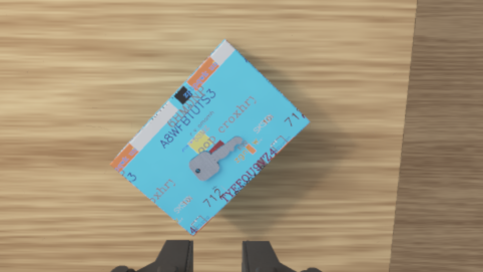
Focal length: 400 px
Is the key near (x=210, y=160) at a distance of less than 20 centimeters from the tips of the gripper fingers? Yes
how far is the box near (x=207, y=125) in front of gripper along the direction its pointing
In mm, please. 160 millimeters
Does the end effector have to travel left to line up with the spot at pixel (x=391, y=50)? No
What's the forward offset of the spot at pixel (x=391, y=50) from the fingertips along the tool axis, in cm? 23.9 centimeters
